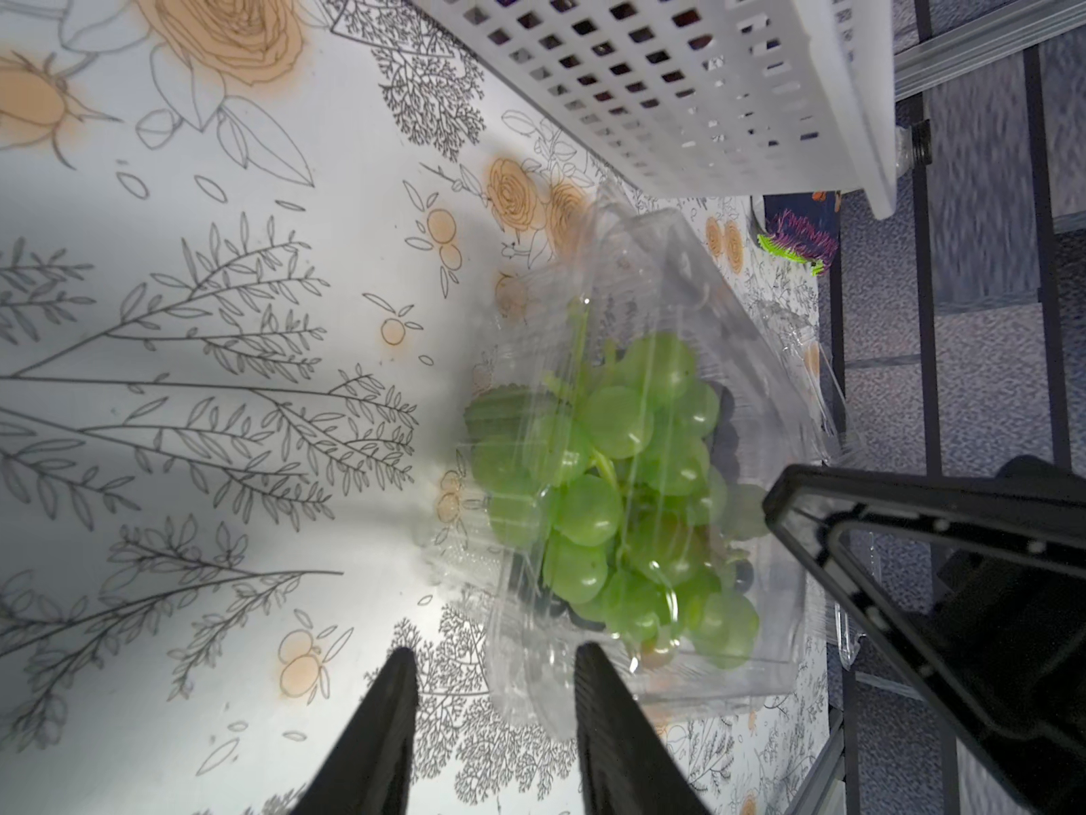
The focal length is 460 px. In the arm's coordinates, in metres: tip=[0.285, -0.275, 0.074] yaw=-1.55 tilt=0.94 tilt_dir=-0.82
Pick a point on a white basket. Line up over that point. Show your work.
White basket: pixel (725, 97)
Where the gripper would land: (356, 604)
Offset right in the picture ≈ 0.086 m
Offset up in the picture ≈ 0.151 m
Picture right, in the arm's axes = (cos(yaw), sin(yaw)) = (cos(-1.55), sin(-1.55)) = (0.021, -1.000)
Picture up, in the arm's axes = (-sin(yaw), cos(yaw)) = (1.000, 0.021)
Move = offset right * picture right + offset up * picture up = 0.086 * (0.021, -1.000) + 0.151 * (1.000, 0.021) = (0.153, -0.083) m
Goal = tip + move = (0.285, -0.275) + (0.153, -0.083) = (0.438, -0.358) m
Distance to move = sqrt(0.153^2 + (-0.083)^2) = 0.174 m
Lined up to begin with (within 0.02 m)? 0.174 >= 0.02, so no
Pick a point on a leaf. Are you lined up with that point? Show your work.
Leaf: pixel (273, 154)
Where the gripper would land: (356, 604)
Offset right in the picture ≈ -0.030 m
Offset up in the picture ≈ 0.116 m
Picture right, in the arm's axes = (cos(yaw), sin(yaw)) = (cos(-1.55), sin(-1.55)) = (0.021, -1.000)
Picture up, in the arm's axes = (-sin(yaw), cos(yaw)) = (1.000, 0.021)
Move = offset right * picture right + offset up * picture up = -0.030 * (0.021, -1.000) + 0.116 * (1.000, 0.021) = (0.115, 0.032) m
Goal = tip + move = (0.285, -0.275) + (0.115, 0.032) = (0.400, -0.243) m
Distance to move = sqrt(0.115^2 + 0.032^2) = 0.119 m
Lined up (within 0.02 m)? 0.119 >= 0.02, so no
